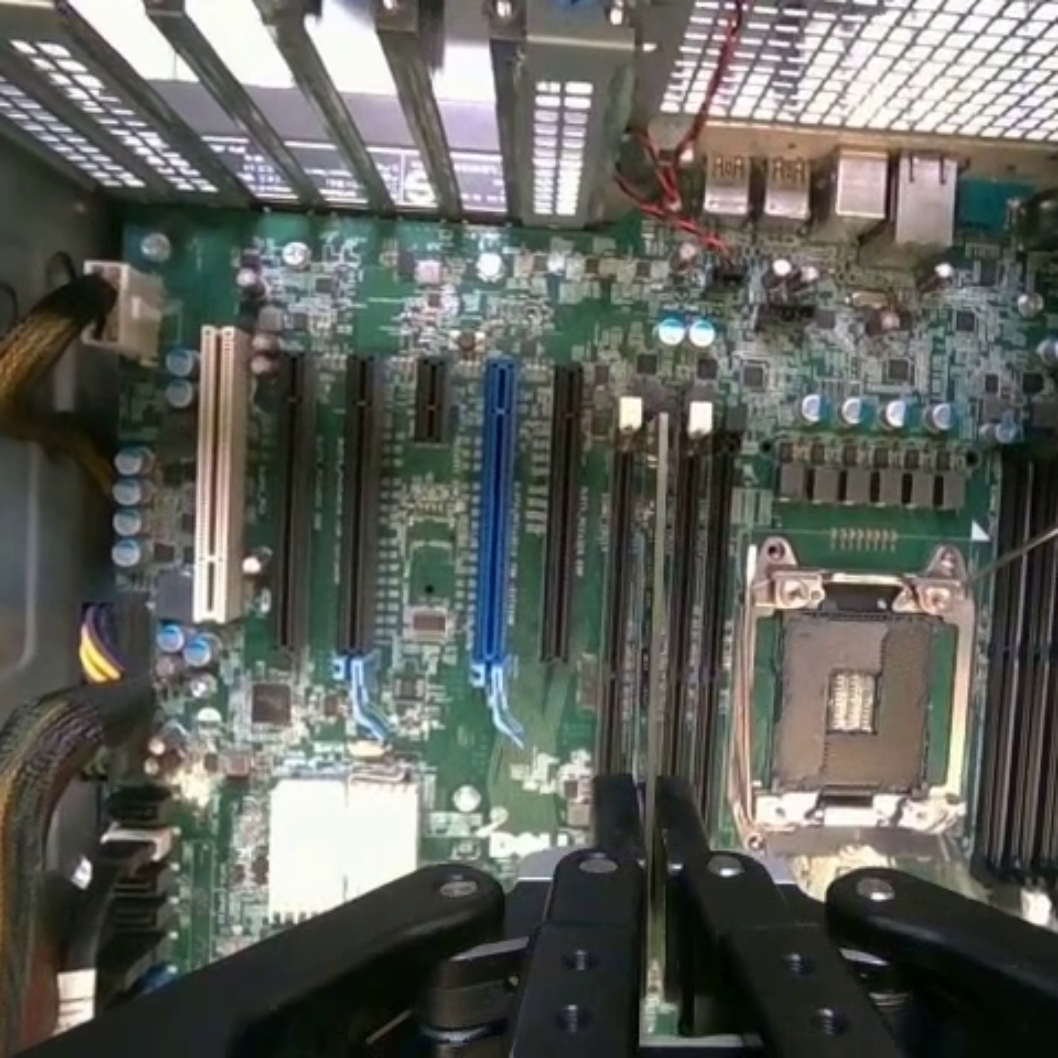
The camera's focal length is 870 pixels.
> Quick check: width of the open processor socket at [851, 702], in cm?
Approx. 7.8 centimeters.
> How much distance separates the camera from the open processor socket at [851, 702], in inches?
Approx. 10.9 inches.
